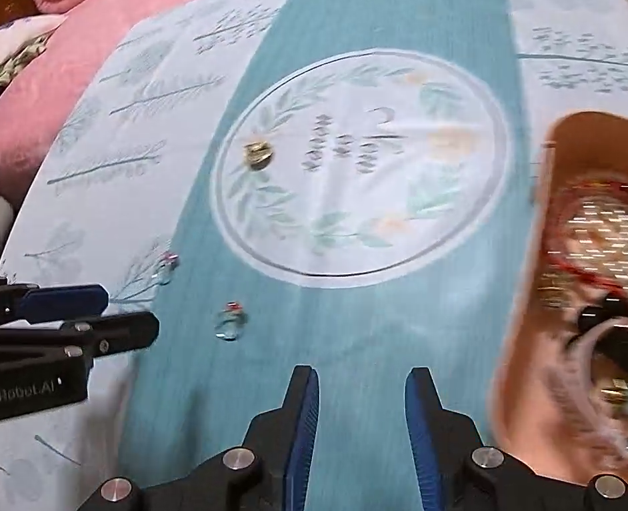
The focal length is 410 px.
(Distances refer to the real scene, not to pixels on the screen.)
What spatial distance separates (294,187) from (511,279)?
144 mm

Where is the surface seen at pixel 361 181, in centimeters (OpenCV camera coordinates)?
(2.8, -4.5, 24.6)

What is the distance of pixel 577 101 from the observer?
0.733 ft

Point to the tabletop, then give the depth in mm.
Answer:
(192, 413), 215 mm

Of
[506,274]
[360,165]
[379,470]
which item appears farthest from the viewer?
[360,165]

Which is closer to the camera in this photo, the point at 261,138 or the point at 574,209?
the point at 574,209

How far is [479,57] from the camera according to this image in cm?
26.6

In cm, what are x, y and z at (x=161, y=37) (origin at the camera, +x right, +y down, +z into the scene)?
(-20.8, -28.9, 46.2)

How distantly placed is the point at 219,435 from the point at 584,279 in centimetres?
20.7

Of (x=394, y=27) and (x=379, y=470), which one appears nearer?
(x=379, y=470)

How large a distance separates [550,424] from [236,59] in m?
0.387

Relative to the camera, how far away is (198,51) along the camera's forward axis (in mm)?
398

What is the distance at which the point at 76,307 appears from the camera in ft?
0.666

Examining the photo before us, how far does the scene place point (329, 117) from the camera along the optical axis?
0.281 m

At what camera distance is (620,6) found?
254mm

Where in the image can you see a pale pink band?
(576, 391)

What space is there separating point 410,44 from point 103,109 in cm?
35.3

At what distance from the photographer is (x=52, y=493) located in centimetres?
22.3

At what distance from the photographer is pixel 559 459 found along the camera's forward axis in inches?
5.62
